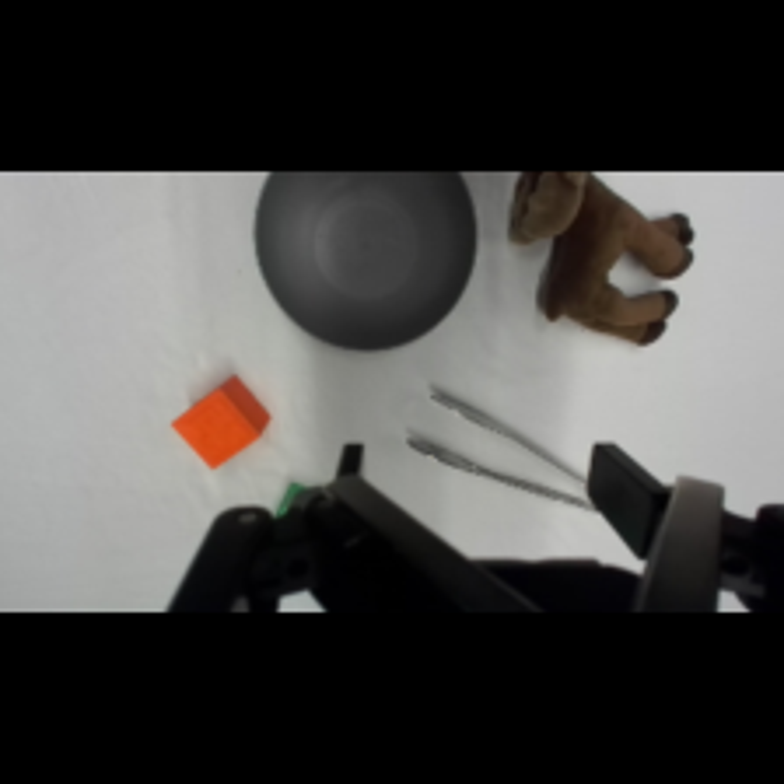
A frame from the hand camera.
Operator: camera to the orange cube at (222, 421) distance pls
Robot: Roughly 377 millimeters
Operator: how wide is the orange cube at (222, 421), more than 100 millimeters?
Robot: No
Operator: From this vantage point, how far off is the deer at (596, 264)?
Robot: Roughly 364 millimeters
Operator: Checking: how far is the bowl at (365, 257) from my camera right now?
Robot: Roughly 393 millimeters
